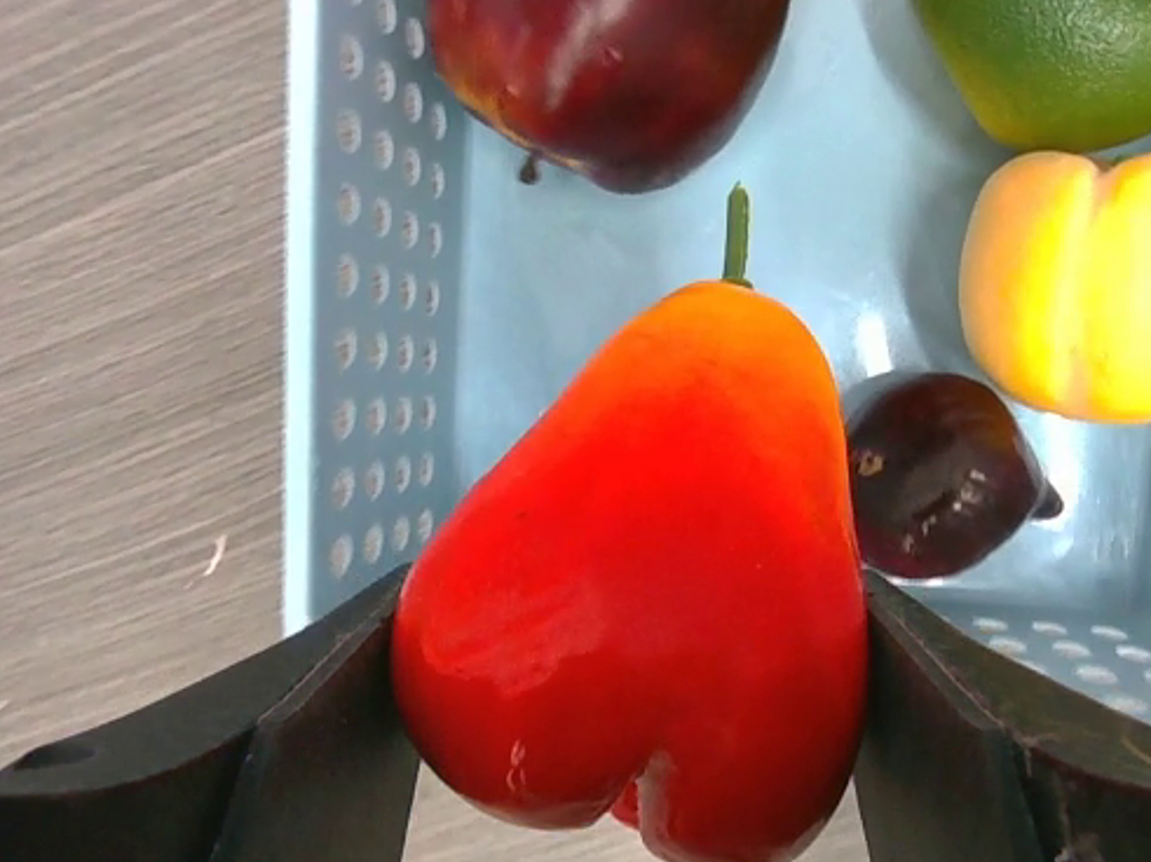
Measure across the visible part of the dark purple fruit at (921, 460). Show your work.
Actual size ≈ 4.5 cm
Edge pixels: (884, 394), (978, 558)
Size in the image = √((978 − 884)² + (558 − 394)²) = 189 px
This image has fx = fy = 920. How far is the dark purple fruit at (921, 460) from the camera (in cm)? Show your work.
Distance from the camera = focal length × actual size ÷ size in the image = 920 × 4.5 ÷ 189 = 21.9 cm
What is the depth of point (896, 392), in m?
0.22
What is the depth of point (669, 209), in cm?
24.9
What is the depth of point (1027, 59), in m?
0.19
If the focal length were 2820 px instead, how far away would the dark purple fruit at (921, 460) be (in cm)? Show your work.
Distance from the camera = focal length × actual size ÷ size in the image = 2820 × 4.5 ÷ 189 = 67.1 cm
